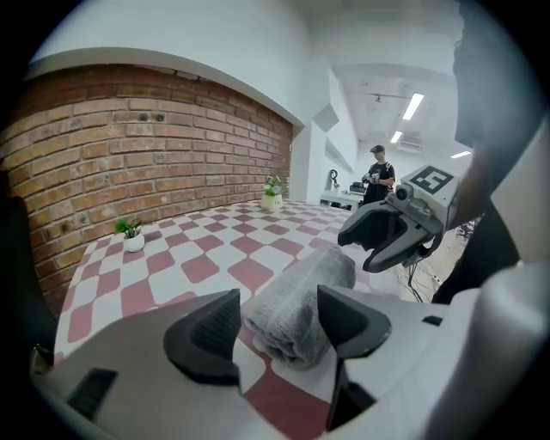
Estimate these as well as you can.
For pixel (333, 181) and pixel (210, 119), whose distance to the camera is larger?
pixel (333, 181)
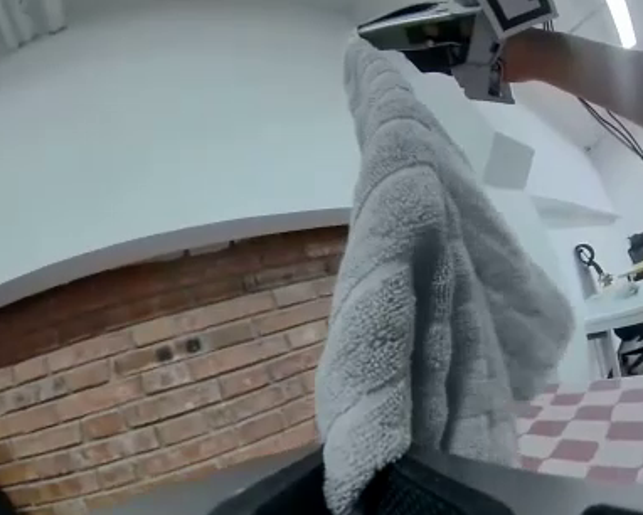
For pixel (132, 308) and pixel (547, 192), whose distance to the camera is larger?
pixel (547, 192)
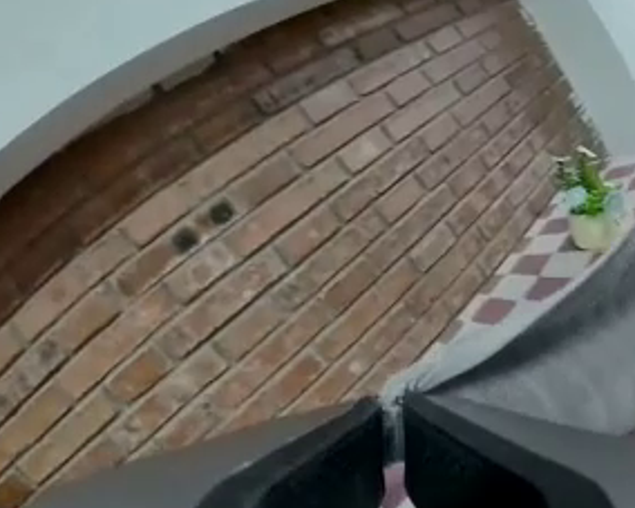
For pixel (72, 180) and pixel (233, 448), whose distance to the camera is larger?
pixel (72, 180)
